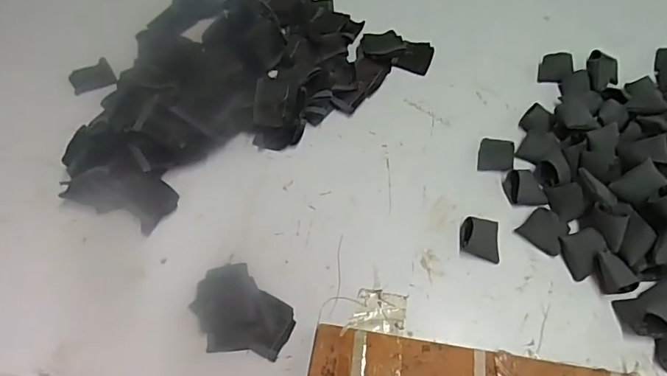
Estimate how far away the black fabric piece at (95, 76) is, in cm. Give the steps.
Edges: (72, 86), (111, 68)
Actual size ~ 5.5 cm
Apparent size = sqrt((111 - 72)**2 + (86 - 68)**2) = 43 px
Focal length ~ 470 px
Distance from the camera = focal length * actual size / apparent size = 470 * 5.5 / 43 = 60.1 cm
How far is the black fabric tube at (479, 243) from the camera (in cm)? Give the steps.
Edges: (467, 217), (497, 264)
Actual size ~ 5.4 cm
Apparent size = sqrt((497 - 467)**2 + (264 - 217)**2) = 56 px
Distance from the camera = focal length * actual size / apparent size = 470 * 5.4 / 56 = 45.3 cm
